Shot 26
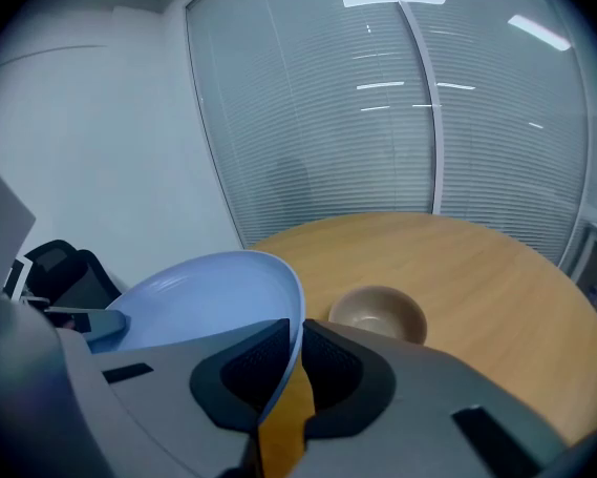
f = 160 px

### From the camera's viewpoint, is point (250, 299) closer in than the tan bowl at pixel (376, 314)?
yes

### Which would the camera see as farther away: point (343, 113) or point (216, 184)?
point (216, 184)

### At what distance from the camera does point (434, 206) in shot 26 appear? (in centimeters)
50.1 centimeters

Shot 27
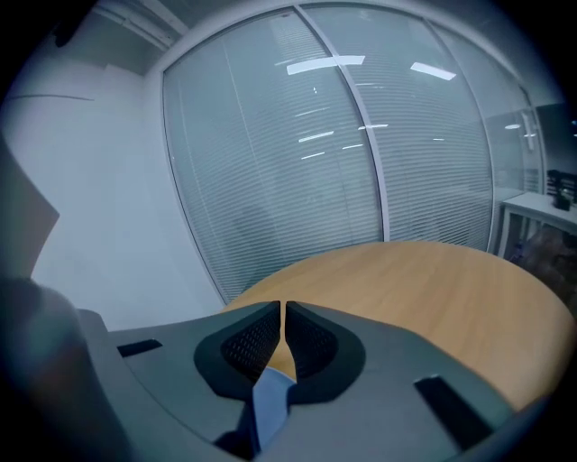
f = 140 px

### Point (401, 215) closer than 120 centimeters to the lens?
yes

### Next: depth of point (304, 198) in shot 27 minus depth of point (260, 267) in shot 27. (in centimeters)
-14.1 centimeters

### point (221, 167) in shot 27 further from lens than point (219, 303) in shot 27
no

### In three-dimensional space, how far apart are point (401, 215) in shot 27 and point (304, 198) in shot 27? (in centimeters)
47.2 centimeters

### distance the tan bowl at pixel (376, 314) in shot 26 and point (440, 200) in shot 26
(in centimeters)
58.6 centimeters

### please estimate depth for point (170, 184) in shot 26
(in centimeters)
73.4 centimeters

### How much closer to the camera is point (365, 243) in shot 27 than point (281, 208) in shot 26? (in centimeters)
17.7 centimeters

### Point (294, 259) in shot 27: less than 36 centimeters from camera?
no

